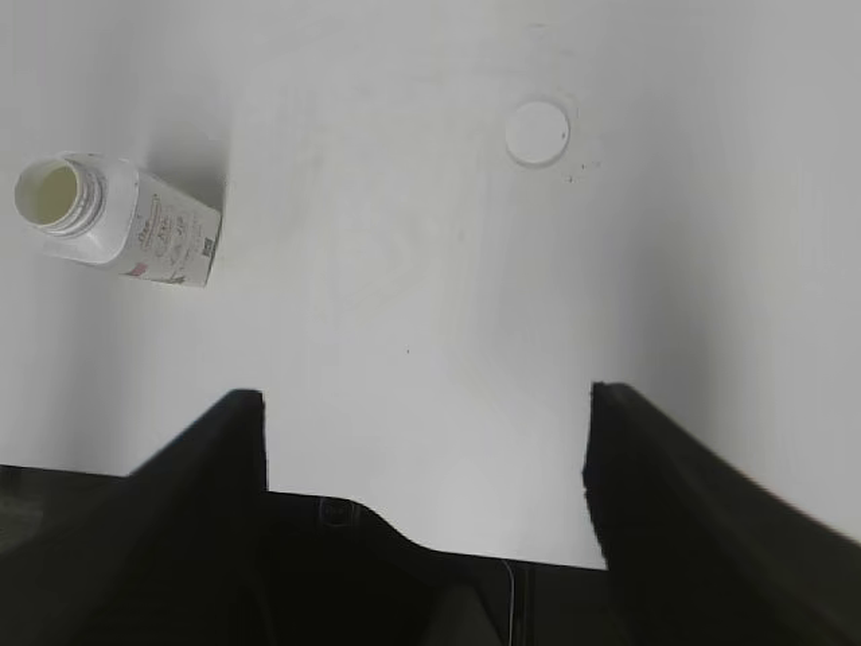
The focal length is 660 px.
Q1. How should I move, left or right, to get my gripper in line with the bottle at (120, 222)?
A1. Hmm, left.

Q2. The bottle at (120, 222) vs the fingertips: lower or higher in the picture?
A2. The bottle at (120, 222) is higher in the picture.

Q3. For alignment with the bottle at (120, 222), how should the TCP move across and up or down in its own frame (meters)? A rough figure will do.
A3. Shift 0.15 meters left and 0.03 meters down.

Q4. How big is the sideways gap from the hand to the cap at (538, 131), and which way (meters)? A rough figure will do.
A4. Roughly 0.08 meters right for the cap at (538, 131).

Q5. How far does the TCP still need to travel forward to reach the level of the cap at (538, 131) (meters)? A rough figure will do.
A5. Around 0.31 meters to go.

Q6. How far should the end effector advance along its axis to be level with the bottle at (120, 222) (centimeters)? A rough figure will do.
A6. Roughly 23 centimeters.

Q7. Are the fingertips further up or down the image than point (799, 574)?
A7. The fingertips are further up in the image.

